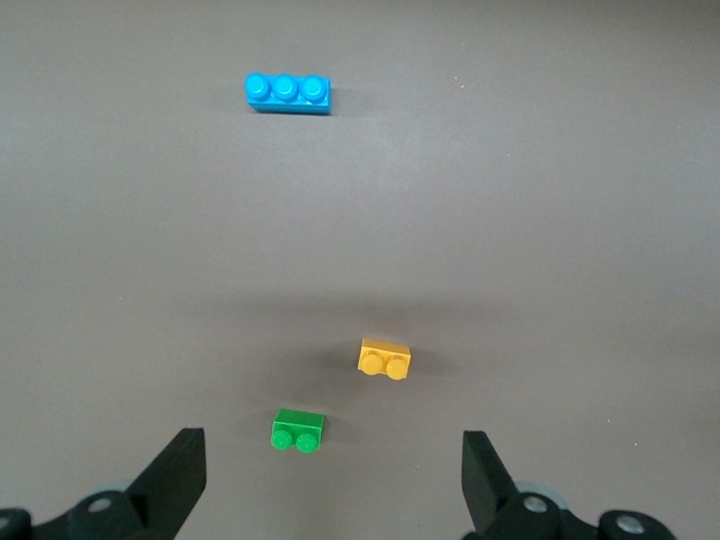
<question>farther from camera: the blue three-stud brick at (288, 91) than pixel (632, 351)?</question>
<answer>no</answer>
<question>Depth to the green two-stud brick at (298, 431), please.</question>
<answer>Approximately 55.2 centimetres.</answer>
<question>If I'm looking through this camera, how far away is the yellow block at (384, 359)?</question>
<answer>Around 53.9 centimetres.</answer>
<question>Compute the norm of the vector from the blue three-stud brick at (288, 91) to the green two-stud brick at (298, 431).</question>
<answer>Just about 40.9 centimetres.</answer>
<question>what depth is pixel (458, 519) at</question>
<answer>I'd estimate 61.6 centimetres.</answer>
